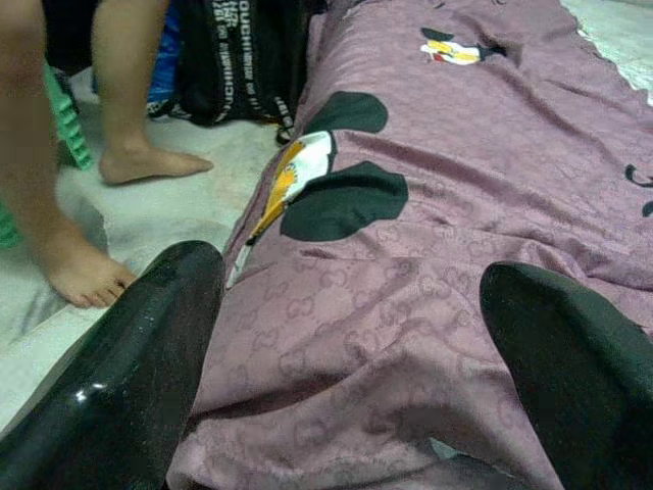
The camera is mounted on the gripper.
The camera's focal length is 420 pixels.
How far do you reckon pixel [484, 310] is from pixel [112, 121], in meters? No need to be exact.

0.91 m

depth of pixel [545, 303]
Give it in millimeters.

Depth: 77 mm.

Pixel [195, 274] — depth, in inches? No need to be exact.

The depth is 3 in.

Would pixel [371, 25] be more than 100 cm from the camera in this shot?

No.

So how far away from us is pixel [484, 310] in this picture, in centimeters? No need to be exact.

The depth is 10 cm.

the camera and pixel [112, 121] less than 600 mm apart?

No.

